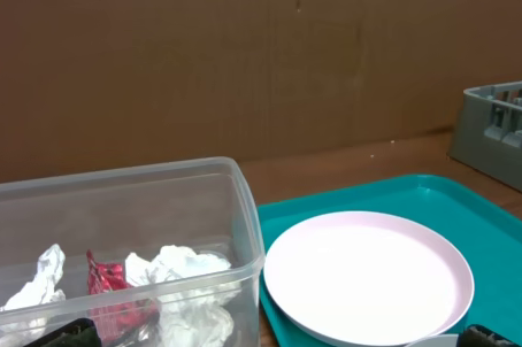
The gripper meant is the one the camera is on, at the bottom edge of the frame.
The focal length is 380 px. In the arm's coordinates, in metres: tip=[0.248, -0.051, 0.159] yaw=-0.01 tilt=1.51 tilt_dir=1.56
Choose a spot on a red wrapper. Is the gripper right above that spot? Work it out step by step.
Red wrapper: pixel (120, 317)
Spot straight below the gripper: below the picture
Gap right in the picture ≈ -0.097 m
Gap up in the picture ≈ 0.094 m
Picture right, in the arm's axes = (cos(yaw), sin(yaw)) = (cos(-0.01), sin(-0.01)) = (1.000, -0.010)
Picture up, in the arm's axes = (-sin(yaw), cos(yaw)) = (0.010, 1.000)
Move = gap right · picture right + gap up · picture up = -0.097 · (1.000, -0.010) + 0.094 · (0.010, 1.000) = (-0.096, 0.095) m
Target = tip + move = (0.248, -0.051) + (-0.096, 0.095) = (0.152, 0.044) m
Distance to move = √((-0.096)² + 0.095²) = 0.135 m
Lined up (within 0.02 m)? 0.135 ≥ 0.02, so no
